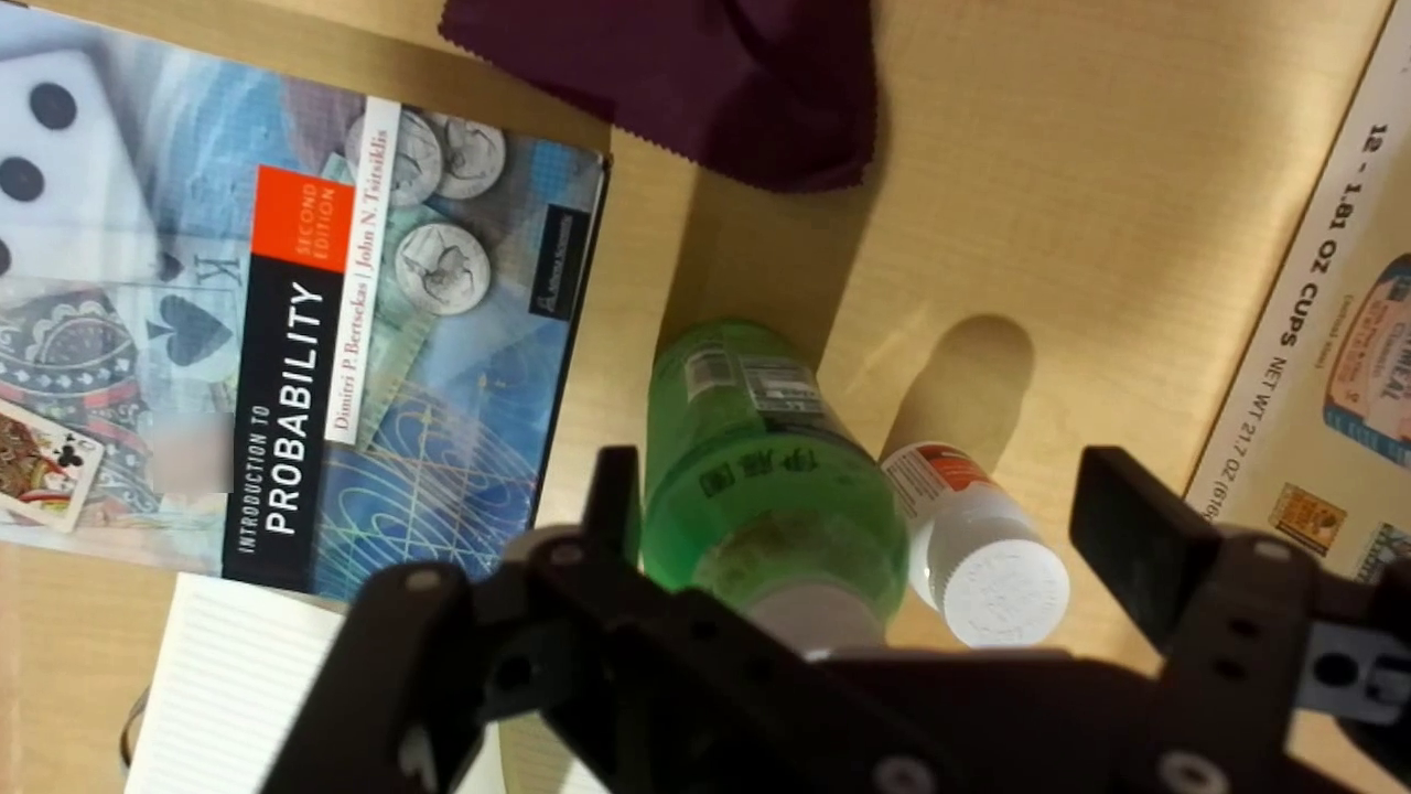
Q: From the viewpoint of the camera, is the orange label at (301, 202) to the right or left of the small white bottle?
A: left
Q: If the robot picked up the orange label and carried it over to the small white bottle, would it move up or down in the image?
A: down
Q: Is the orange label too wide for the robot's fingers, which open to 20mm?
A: yes
